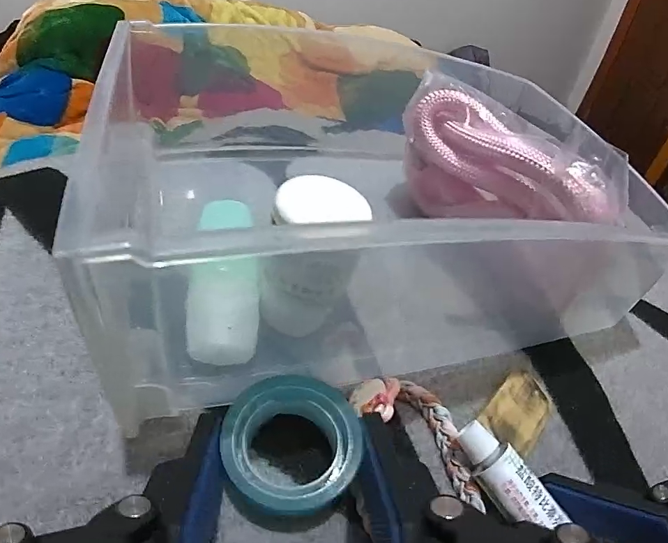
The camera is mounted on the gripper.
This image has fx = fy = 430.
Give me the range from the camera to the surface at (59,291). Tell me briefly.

Roughly 13.7 cm.

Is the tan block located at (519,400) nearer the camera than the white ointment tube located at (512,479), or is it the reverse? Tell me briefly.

The nearer one is the white ointment tube.

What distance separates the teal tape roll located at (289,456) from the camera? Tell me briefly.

12.0 cm, roughly.

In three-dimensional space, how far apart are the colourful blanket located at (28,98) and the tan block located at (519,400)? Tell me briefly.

~60.0 cm

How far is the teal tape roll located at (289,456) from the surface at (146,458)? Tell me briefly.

I get 4.3 cm.

